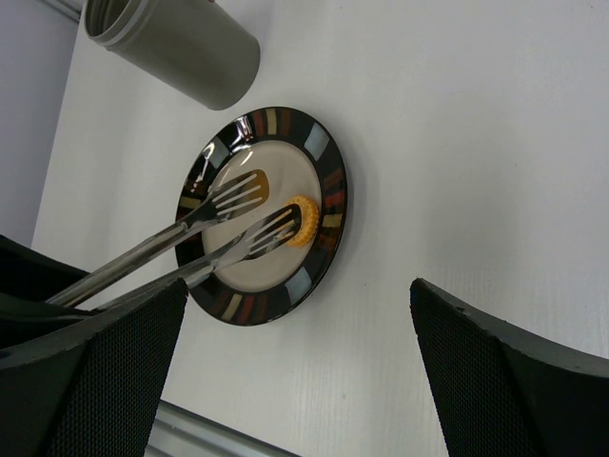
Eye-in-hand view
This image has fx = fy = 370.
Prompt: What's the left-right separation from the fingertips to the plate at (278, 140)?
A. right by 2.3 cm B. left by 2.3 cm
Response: B

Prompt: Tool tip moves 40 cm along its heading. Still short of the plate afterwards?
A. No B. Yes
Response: A

